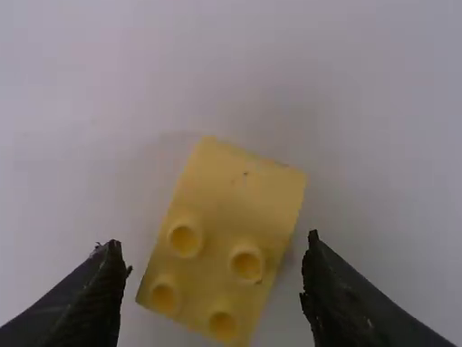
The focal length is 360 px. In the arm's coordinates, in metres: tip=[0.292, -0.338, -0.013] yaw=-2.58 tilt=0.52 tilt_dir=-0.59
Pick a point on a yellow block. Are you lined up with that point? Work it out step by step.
Yellow block: pixel (237, 195)
Going straight down, the gripper lands at: (211, 261)
Error right in the image ≈ 0.009 m
Error up in the image ≈ 0.019 m
Image right, in the arm's axes = (cos(yaw), sin(yaw)) = (cos(-2.58), sin(-2.58)) = (-0.846, -0.533)
Image up, in the arm's axes = (-sin(yaw), cos(yaw)) = (0.533, -0.846)
Move = error right × image right + error up × image up = 0.009 × (-0.846, -0.533) + 0.019 × (0.533, -0.846) = (0.003, -0.021) m
New position = tip + move = (0.292, -0.338) + (0.003, -0.021) = (0.295, -0.359) m
Distance to move = √(0.003² + (-0.021)²) = 0.021 m
Lined up (within 0.02 m)? 0.021 ≥ 0.02, so no
